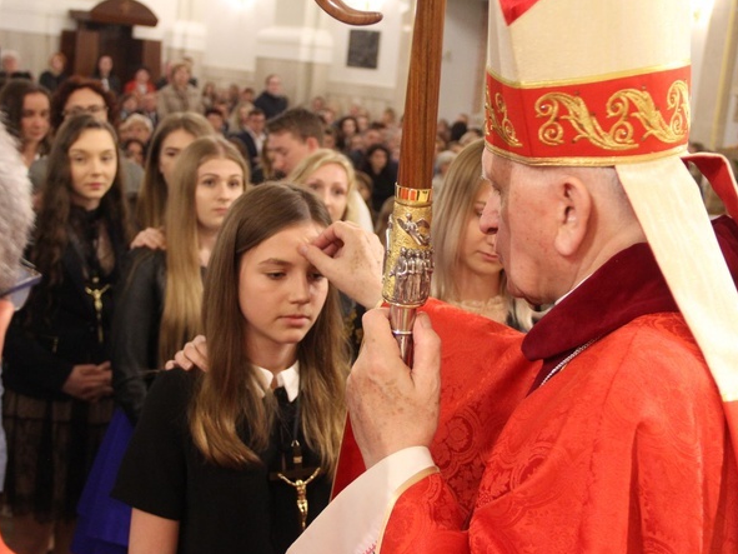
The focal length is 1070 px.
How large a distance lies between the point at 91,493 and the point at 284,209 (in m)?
1.41

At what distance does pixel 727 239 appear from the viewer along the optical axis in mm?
1724

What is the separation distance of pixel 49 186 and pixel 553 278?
116 inches

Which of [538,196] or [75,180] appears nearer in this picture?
[538,196]

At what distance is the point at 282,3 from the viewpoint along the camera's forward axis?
18846 mm

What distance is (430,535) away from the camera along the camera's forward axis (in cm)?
163

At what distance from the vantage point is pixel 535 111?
170 centimetres

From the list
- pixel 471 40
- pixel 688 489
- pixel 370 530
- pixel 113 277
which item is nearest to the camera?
pixel 688 489

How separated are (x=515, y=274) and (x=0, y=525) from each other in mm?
3806

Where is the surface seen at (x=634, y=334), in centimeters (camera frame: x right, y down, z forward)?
(39, 9, 157)

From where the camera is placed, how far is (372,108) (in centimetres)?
1811

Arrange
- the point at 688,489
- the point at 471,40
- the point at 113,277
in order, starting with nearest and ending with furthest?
the point at 688,489 → the point at 113,277 → the point at 471,40

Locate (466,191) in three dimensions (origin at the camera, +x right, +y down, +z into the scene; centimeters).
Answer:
(32, -27, 345)

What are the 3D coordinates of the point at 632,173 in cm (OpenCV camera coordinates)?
(41, -16, 163)

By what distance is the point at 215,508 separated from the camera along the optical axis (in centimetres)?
238

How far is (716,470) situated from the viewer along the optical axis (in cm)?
152

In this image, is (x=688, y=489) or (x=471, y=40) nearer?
(x=688, y=489)

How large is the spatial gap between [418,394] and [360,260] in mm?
642

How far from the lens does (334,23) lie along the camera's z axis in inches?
746

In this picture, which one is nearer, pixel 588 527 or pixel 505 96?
pixel 588 527

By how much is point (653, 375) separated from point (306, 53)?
17.6 meters

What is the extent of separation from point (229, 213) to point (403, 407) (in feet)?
3.70

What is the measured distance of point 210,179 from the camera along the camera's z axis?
400 cm
